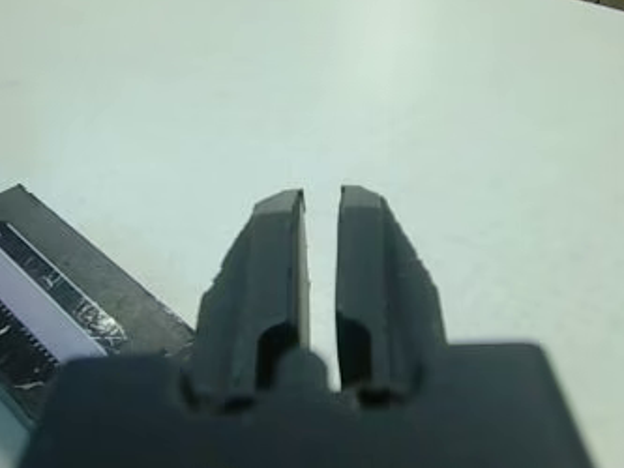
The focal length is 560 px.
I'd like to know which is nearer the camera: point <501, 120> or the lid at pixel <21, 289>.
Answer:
lid at pixel <21, 289>
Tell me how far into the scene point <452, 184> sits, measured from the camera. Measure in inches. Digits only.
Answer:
12.2
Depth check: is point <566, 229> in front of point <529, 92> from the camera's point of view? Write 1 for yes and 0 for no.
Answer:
1
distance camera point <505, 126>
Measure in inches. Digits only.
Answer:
14.0
